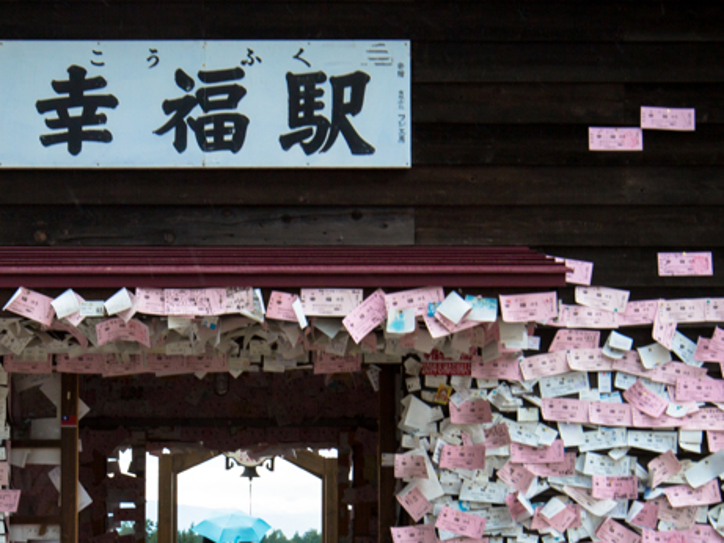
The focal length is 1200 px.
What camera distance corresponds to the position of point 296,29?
21.0 ft

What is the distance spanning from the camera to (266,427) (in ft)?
31.5

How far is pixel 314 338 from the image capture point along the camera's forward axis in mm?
5909

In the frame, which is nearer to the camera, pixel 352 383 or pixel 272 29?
pixel 272 29

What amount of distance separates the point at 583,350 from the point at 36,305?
2.74 meters

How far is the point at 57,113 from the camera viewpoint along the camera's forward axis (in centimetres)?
618

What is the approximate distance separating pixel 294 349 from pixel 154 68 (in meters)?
1.65

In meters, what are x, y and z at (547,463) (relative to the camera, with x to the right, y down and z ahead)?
(0.92, 0.97, 6.14)

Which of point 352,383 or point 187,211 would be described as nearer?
point 187,211

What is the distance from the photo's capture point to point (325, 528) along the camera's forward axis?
49.4 ft

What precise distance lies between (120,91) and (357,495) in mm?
4541

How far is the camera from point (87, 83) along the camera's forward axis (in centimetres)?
621

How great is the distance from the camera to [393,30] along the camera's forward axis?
6.47m

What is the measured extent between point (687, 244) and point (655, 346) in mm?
560

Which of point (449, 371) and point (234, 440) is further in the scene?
point (234, 440)

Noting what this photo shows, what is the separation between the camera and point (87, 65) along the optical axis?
6215 millimetres

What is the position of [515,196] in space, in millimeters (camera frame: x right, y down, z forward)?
(782, -381, 6403)

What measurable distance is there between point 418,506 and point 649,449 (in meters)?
1.19

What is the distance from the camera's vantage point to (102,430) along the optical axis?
9468 millimetres

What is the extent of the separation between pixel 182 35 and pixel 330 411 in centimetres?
405

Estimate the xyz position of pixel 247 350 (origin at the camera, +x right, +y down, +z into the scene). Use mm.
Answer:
(-589, 407, 6144)
